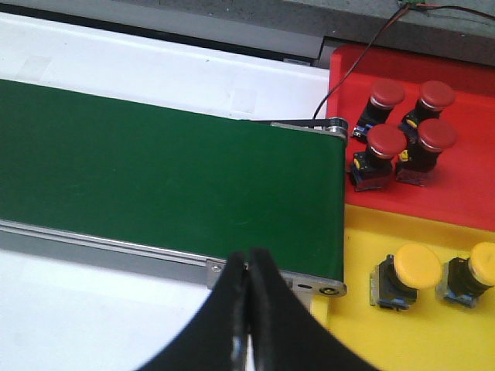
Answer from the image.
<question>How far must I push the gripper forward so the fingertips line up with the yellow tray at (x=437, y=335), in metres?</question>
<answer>0.176 metres</answer>
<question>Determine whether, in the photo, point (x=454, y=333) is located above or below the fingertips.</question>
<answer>below</answer>
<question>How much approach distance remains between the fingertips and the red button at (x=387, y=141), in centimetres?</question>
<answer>26.2 centimetres</answer>
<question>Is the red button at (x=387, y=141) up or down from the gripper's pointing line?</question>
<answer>down</answer>
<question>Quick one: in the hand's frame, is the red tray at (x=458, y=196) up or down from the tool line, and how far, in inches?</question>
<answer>4.0 inches down</answer>
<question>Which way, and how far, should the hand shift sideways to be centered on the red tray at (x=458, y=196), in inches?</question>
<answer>9.2 inches to the right</answer>
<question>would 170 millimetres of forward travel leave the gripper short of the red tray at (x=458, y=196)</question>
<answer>yes</answer>
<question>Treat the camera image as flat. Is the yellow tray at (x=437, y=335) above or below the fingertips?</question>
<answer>below</answer>
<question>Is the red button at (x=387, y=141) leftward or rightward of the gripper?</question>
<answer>right</answer>
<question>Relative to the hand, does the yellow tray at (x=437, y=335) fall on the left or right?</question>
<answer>right</answer>
